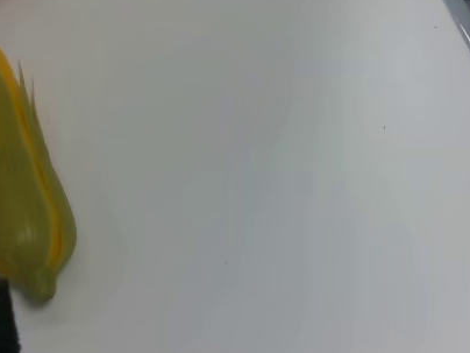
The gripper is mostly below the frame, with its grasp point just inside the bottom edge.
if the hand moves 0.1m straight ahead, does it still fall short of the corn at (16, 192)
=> yes
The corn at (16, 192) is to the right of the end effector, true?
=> no
